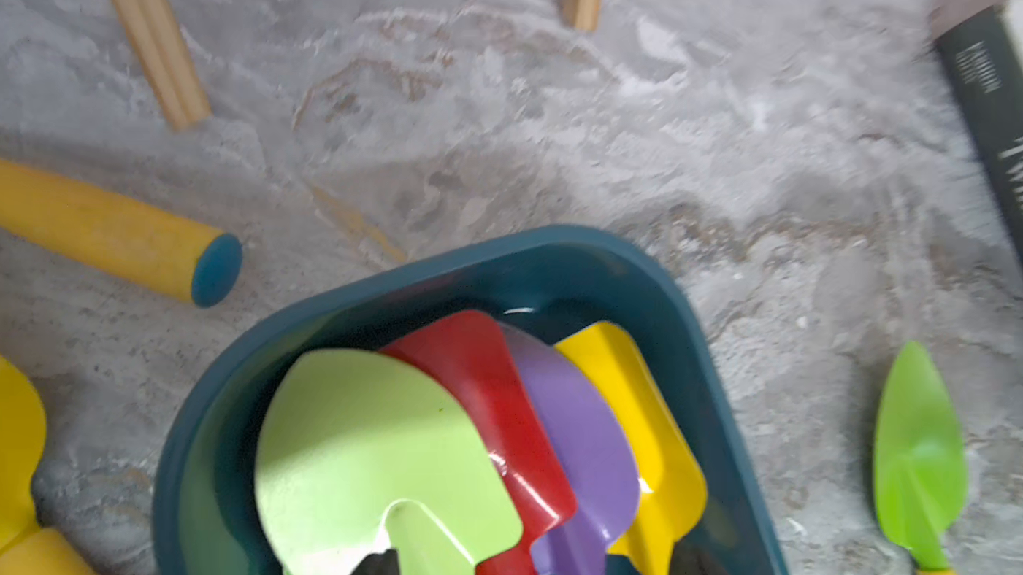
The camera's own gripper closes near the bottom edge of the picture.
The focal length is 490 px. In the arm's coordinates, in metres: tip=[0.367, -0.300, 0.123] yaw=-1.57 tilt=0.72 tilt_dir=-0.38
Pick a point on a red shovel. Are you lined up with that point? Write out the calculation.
Red shovel: at (484, 386)
Where the gripper would land, going straight down: (461, 488)
Error right in the image ≈ 0.007 m
Error up in the image ≈ 0.033 m
Image right, in the arm's axes = (cos(yaw), sin(yaw)) = (cos(-1.57), sin(-1.57)) = (0.001, -1.000)
Image up, in the arm's axes = (-sin(yaw), cos(yaw)) = (1.000, 0.001)
Move = error right * image right + error up * image up = 0.007 * (0.001, -1.000) + 0.033 * (1.000, 0.001) = (0.033, -0.007) m
Target = tip + move = (0.367, -0.300) + (0.033, -0.007) = (0.400, -0.307) m
Length of the move = sqrt(0.033^2 + (-0.007)^2) = 0.034 m
Lined up (within 0.02 m)? 0.034 >= 0.02, so no
